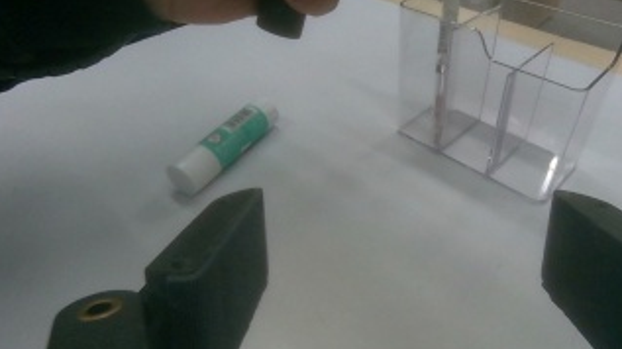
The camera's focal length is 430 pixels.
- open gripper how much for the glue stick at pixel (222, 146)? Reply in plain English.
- In reality, the glue stick at pixel (222, 146) is 1.0 inches wide.
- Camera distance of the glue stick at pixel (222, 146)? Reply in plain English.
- The camera's distance to the glue stick at pixel (222, 146) comes out to 11.8 inches.
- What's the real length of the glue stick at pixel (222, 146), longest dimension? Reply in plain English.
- Based on the photo, the length of the glue stick at pixel (222, 146) is estimated at 3.7 inches.
